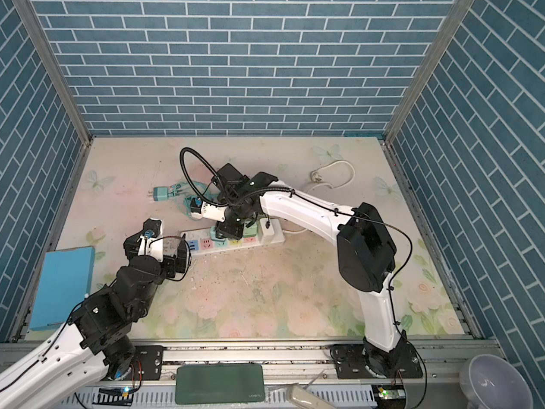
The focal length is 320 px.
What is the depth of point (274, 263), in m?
0.919
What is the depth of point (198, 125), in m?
1.239
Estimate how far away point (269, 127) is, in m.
1.259
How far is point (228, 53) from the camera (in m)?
1.001
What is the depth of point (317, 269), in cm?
90.4
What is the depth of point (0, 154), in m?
0.794
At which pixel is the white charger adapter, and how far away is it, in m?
(269, 234), 0.884 m
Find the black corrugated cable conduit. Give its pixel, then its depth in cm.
(185, 149), 74.6 cm
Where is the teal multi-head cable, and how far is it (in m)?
(191, 188), 0.781 m
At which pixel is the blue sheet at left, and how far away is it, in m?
(64, 281), 0.850 m
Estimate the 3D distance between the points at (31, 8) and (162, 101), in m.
0.463
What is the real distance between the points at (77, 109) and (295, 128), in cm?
83.1
